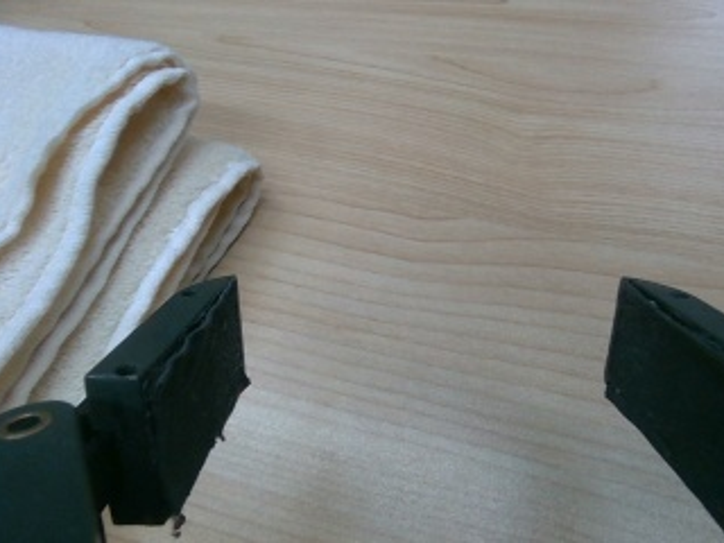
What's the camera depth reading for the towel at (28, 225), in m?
0.134 metres
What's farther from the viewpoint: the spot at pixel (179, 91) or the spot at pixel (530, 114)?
The spot at pixel (530, 114)
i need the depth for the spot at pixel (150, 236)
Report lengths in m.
0.146 metres
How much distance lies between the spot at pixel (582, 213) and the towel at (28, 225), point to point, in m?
0.167 metres
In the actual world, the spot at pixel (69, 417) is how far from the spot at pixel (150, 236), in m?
0.092 metres
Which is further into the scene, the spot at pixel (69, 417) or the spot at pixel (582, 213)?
The spot at pixel (582, 213)
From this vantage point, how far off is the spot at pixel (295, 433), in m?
0.133 metres
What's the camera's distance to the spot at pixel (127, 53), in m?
0.150 metres
